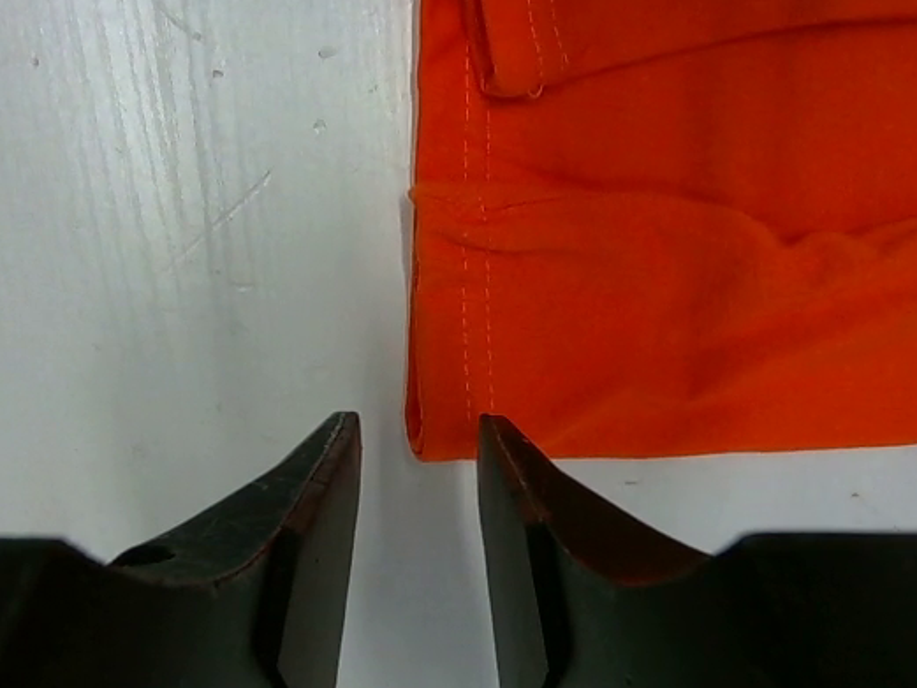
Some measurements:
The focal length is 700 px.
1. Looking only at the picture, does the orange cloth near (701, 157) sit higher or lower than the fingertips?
Higher
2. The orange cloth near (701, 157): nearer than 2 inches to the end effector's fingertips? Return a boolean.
False
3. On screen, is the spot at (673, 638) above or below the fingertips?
Below
